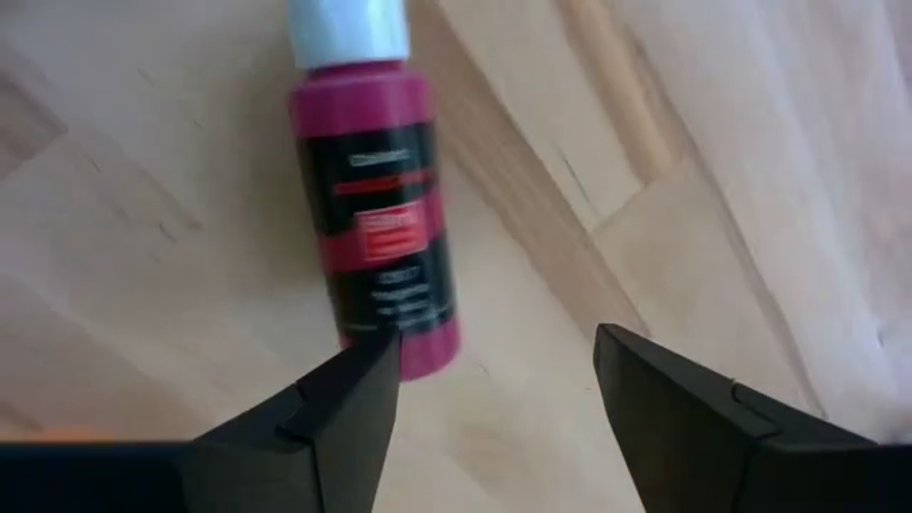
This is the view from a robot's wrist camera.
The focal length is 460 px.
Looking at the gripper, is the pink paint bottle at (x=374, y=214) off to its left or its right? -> Going by the photo, left.
